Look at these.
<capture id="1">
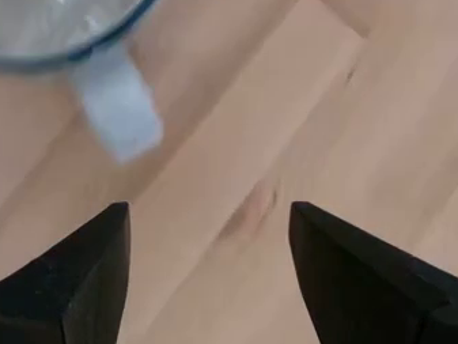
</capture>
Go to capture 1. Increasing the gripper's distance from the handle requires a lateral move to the right.
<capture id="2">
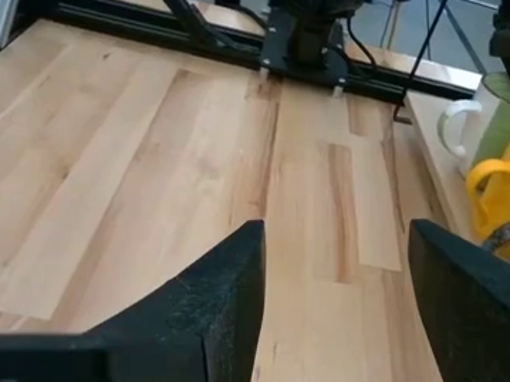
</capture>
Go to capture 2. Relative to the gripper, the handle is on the right.
